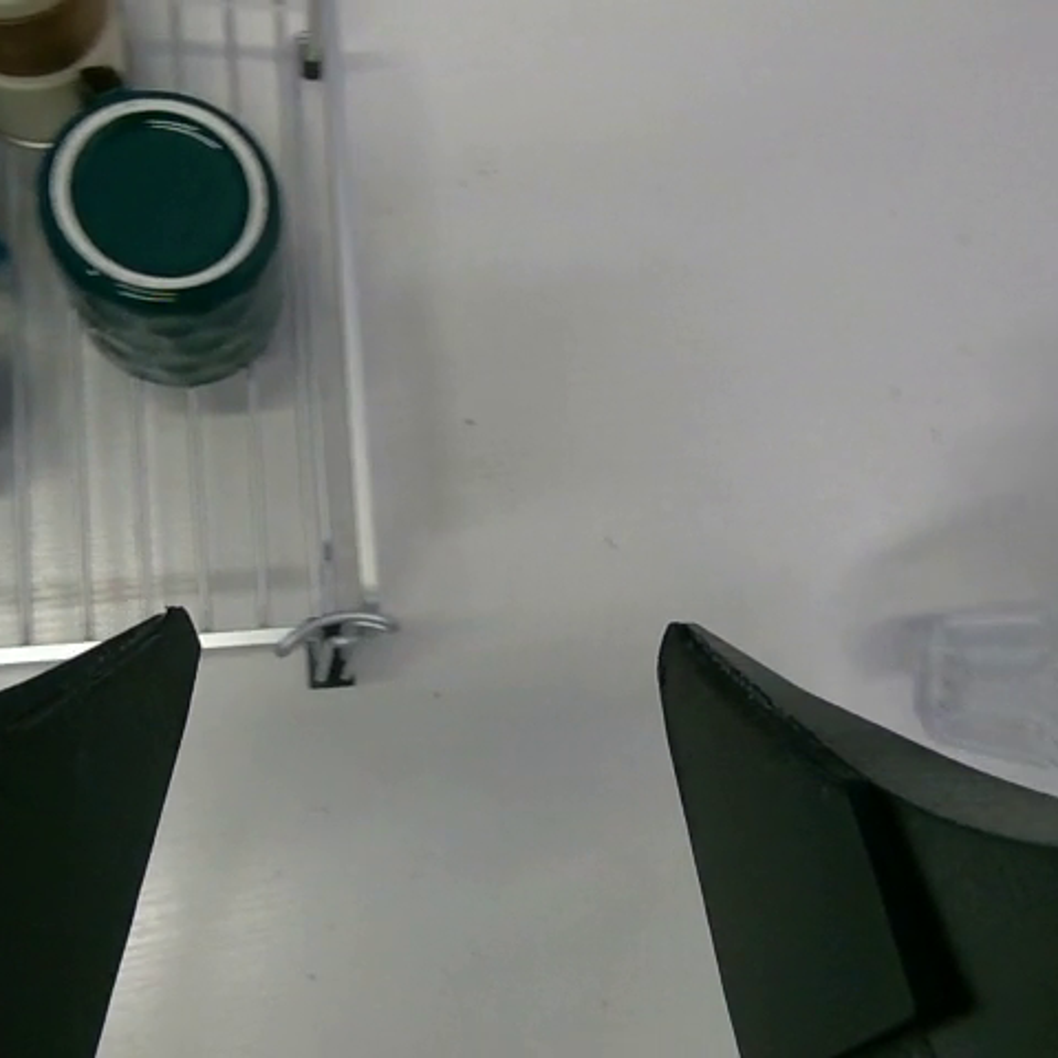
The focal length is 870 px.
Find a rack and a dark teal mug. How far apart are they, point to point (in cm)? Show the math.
Rack: pixel (122, 497), depth: about 40.3 cm
Dark teal mug: pixel (162, 199), depth: about 29.4 cm
Gap across the image: about 11.2 cm
Depth gap = 40.3 - 29.4 = 10.9 cm
Straight-line distance = sqrt(gap across the image^2 + depth gap^2) = sqrt(11.2^2 + 10.9^2) = 15.6 cm
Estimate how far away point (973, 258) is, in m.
0.541
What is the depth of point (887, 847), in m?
0.071
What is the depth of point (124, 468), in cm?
40.5
